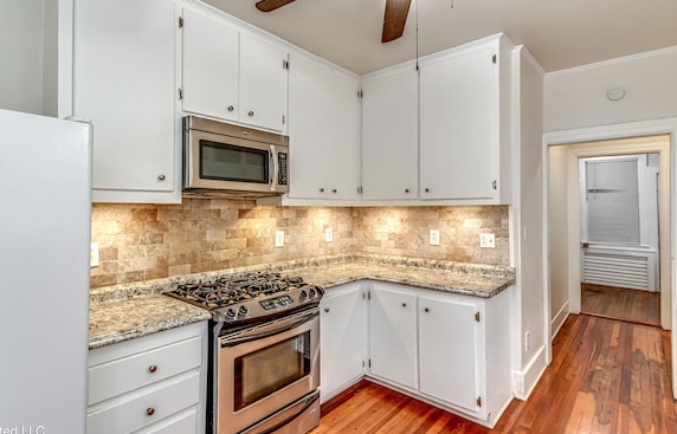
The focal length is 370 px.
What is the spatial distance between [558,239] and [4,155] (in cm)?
485

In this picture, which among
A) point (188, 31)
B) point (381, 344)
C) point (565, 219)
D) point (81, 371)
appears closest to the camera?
point (81, 371)

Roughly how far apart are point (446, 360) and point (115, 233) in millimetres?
2146

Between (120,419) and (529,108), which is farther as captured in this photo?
(529,108)

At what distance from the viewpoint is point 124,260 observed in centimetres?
198

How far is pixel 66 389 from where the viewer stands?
1146 millimetres

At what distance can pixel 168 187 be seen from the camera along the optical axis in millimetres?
1888

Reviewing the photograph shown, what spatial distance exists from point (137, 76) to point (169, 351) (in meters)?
1.32

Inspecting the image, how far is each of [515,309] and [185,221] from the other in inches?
93.5

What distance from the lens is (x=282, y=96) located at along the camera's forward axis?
8.13 feet

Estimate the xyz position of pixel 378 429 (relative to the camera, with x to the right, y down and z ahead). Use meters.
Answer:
(0.24, 1.32, 2.32)

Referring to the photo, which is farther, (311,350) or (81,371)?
(311,350)

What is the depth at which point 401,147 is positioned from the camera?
2932 millimetres

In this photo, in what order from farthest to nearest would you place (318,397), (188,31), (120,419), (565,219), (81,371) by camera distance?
(565,219), (318,397), (188,31), (120,419), (81,371)

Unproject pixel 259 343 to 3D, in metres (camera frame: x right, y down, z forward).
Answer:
(-0.41, 0.66, 1.90)

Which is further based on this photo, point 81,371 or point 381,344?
point 381,344

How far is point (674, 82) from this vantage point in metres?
2.67

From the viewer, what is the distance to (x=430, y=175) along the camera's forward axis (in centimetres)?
278

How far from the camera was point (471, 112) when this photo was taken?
2592 millimetres

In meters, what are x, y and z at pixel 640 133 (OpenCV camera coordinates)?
(2.22, -0.62, 2.77)

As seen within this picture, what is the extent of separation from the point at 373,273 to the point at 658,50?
8.55ft

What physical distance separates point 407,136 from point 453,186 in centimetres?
55

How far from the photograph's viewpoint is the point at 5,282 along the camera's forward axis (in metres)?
1.01
